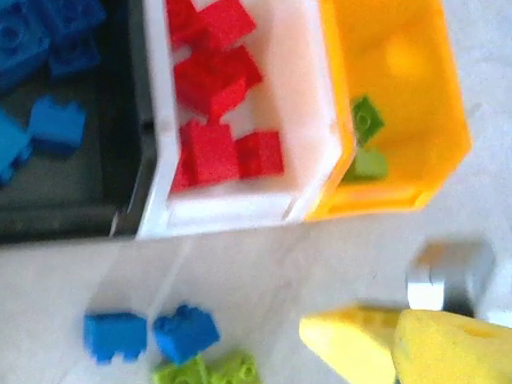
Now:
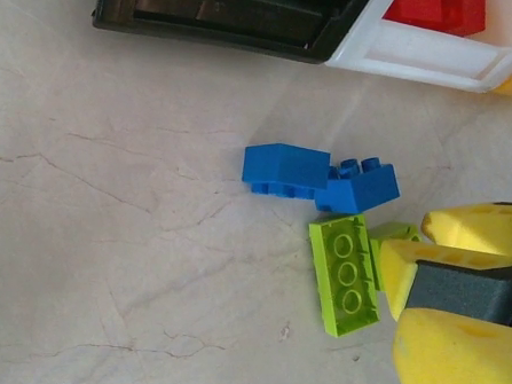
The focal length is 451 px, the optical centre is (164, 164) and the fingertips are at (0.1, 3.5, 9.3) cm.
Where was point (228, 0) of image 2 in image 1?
[27, 218]
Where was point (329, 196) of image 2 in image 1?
[163, 346]
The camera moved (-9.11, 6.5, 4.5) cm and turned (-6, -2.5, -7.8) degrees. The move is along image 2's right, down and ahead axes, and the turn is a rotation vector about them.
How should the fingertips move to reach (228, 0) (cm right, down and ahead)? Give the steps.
Same point in image 1: (27, 218)
Lens distortion: small
Corrected for the turn = (27, 218) rotated by (6, 2.5, 7.8) degrees = (46, 153)
Disparity in x = 46 - 228 = -182 px
Pixels from centre = 46 - 164 = -118 px
Depth = (focal length * move right - pixels from centre * move ahead) / disparity = (451 * (-9.11) - (-118) * 4.5) / (-182) = (-4108.61 - (-531)) / (-182) = -3577.61 / (-182) = 19.7 cm
Right of the camera = (x - centre x) * depth / focal length = (228 - 164) * 19.7 / 451 = 2.8 cm
Down from the camera = (y - centre y) * depth / focal length = (0 - 164) * 19.7 / 451 = -7.2 cm
Offset = (right, down, depth) - fingertips = (2.8, -7.2, 19.7) - (0.1, 3.5, 9.3) = (2.7, -10.7, 10.4) cm
Between the fingers? no
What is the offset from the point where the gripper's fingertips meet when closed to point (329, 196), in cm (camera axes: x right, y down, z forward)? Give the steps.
Same point in image 1: (163, 346)
Lens distortion: small
Corrected for the turn = (163, 346) rotated by (6, 2.5, 7.8) degrees = (162, 293)
Disparity in x = 162 - 329 = -167 px
Pixels from centre = 162 - 164 = -2 px
Depth = (focal length * move right - pixels from centre * move ahead) / disparity = (451 * (-9.11) - (-2) * 4.5) / (-167) = (-4108.61 - (-9)) / (-167) = -4099.61 / (-167) = 24.5 cm
Right of the camera = (x - centre x) * depth / focal length = (329 - 164) * 24.5 / 451 = 9.0 cm
Down from the camera = (y - centre y) * depth / focal length = (196 - 164) * 24.5 / 451 = 1.7 cm
Offset = (right, down, depth) - fingertips = (9.0, 1.7, 24.5) - (0.1, 3.5, 9.3) = (8.9, -1.8, 15.2) cm
Between the fingers? no
